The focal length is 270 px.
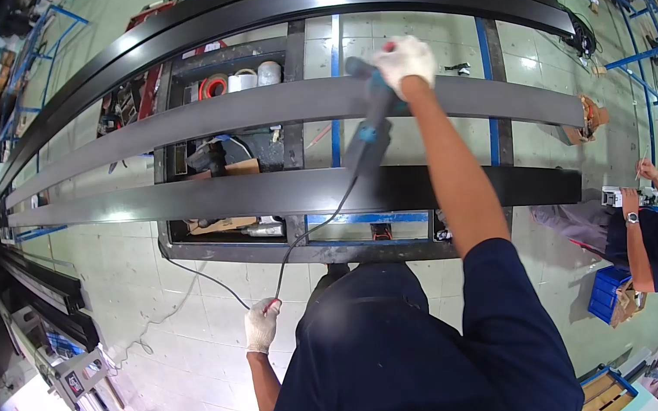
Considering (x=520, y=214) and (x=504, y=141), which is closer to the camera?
(x=504, y=141)

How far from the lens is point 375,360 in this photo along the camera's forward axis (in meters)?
0.271

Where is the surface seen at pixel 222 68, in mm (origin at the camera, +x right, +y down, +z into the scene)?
(-341, -422, 705)

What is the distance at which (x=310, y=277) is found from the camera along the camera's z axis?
1510 millimetres

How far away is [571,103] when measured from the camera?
51.4 cm

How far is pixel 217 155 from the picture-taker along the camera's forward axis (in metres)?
0.776

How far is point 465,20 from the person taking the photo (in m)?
1.205

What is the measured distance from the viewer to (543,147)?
1263mm

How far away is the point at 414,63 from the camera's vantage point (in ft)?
1.279

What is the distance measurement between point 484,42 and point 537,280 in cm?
157.5

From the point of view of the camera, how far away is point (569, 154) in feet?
4.059

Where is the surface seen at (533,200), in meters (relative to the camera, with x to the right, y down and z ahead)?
(0.526, -0.017, 0.544)

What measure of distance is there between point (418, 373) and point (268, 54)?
79.9 centimetres

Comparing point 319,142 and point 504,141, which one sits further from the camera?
point 319,142

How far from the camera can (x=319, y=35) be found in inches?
52.61

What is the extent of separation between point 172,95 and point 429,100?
0.791m

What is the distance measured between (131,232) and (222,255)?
1.450 metres

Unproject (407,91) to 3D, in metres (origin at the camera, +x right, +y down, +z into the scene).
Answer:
(0.125, -0.190, 0.399)

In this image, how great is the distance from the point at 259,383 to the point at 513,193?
74.9 centimetres

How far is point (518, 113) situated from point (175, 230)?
111.9 cm
